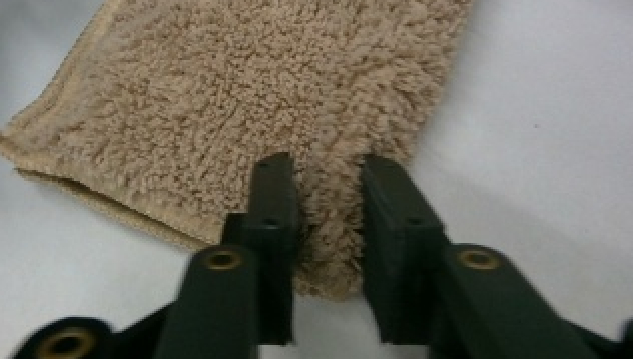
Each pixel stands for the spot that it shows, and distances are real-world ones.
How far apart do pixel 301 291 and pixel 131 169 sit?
0.174 ft

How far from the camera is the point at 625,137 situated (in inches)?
4.36

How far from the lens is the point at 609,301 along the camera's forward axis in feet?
0.321

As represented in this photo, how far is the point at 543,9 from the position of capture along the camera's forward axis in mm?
131

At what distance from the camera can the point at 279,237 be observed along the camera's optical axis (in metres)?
0.071

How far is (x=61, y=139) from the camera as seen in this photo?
0.121 metres

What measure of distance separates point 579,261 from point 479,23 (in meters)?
0.074

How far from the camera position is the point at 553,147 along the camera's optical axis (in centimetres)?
11.4

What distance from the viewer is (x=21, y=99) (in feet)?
0.559

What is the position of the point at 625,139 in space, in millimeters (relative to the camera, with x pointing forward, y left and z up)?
(111, -75, 10)

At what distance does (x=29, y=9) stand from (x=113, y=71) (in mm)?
110

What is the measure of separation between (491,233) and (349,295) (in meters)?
0.041

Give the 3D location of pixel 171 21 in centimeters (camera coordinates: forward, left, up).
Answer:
(13.4, 4.6, 5.1)

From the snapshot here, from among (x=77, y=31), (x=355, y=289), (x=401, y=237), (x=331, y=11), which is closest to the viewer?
(x=401, y=237)

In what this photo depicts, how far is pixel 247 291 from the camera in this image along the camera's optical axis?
0.061m

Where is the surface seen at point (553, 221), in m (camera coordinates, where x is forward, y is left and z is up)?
(0.107, -0.056, -0.010)

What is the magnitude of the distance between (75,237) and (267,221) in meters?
0.095

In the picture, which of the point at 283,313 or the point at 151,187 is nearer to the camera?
the point at 283,313

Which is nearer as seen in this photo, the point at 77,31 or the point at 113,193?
the point at 113,193

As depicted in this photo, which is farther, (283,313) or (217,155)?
(217,155)

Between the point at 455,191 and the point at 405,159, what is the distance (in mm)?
26

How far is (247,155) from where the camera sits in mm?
100

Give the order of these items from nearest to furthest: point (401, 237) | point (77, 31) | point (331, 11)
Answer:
1. point (401, 237)
2. point (331, 11)
3. point (77, 31)
